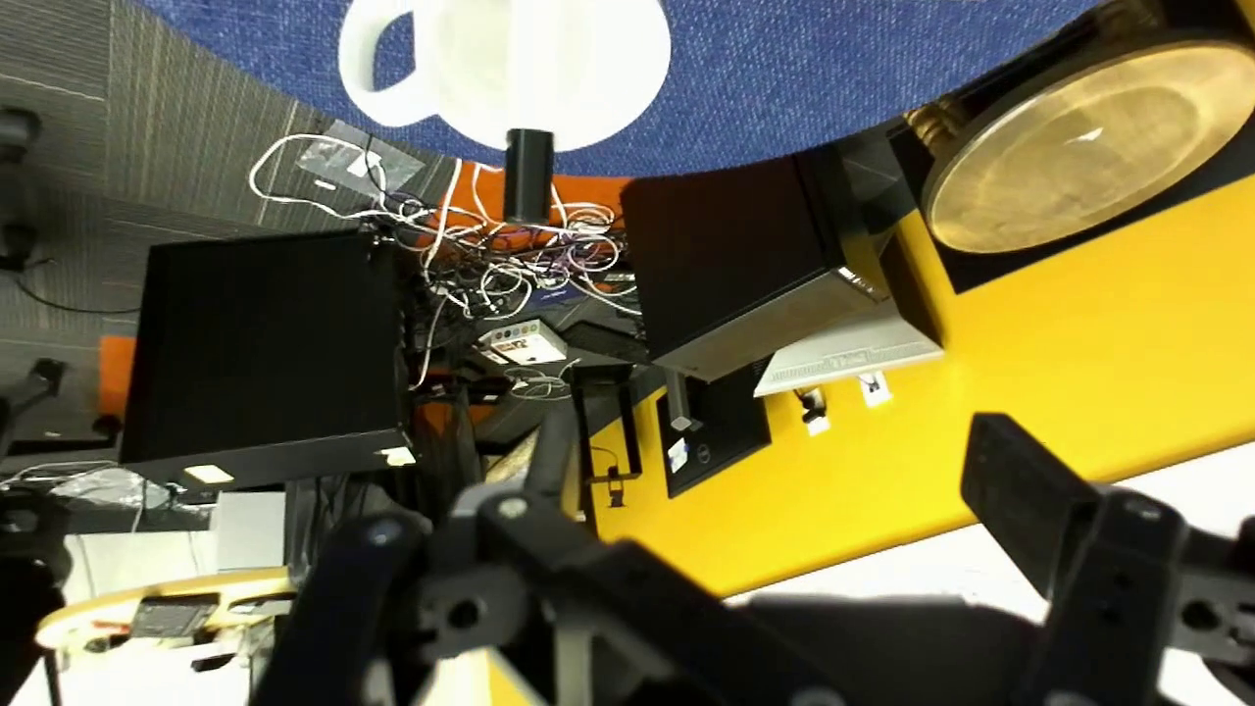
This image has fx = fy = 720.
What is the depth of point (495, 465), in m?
3.56
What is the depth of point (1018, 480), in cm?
13.7
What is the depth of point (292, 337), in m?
1.59
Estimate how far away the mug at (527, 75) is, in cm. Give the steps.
Physical span ≈ 12.5 cm
Opposite edges: (340, 75), (666, 75)
Apparent span = 666 - 340 = 326 px
Distance from the camera = focal length * physical span / apparent span = 720 * 12.5 / 326 = 27.6 cm
